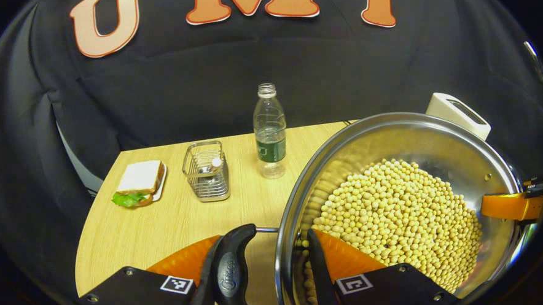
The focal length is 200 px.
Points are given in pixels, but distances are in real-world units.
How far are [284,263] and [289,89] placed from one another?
507 mm

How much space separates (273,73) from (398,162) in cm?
40.8

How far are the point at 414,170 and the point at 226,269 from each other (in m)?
0.214

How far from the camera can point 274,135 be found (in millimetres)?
329

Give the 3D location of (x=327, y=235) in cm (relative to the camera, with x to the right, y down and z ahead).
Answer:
(4.0, 6.8, 12.6)

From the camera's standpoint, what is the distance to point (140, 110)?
0.486 meters

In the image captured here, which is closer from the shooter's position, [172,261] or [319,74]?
[172,261]

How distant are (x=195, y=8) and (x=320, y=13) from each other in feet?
1.002

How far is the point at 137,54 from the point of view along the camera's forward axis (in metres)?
0.355

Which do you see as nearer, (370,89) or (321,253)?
(321,253)

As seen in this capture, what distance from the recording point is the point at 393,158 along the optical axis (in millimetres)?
193

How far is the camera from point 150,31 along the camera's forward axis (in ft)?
1.040

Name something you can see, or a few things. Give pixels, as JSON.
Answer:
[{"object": "steel pot", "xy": [403, 213]}]

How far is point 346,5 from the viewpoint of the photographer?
0.343 metres

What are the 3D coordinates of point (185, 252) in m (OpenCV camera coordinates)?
(-0.052, 0.072, 0.100)

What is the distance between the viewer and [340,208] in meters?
0.167

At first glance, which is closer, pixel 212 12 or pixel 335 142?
pixel 335 142

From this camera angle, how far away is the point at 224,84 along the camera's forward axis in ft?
1.591
